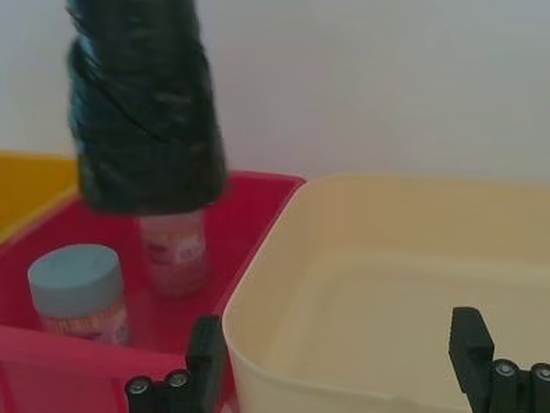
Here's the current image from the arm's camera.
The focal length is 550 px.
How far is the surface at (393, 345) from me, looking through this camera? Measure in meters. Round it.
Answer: 0.36
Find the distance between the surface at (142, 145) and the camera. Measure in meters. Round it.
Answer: 0.25
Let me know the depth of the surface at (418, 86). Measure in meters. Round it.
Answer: 0.46
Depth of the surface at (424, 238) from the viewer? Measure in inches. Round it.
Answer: 17
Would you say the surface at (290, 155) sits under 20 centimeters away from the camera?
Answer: Nope
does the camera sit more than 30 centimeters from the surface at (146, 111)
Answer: Nope
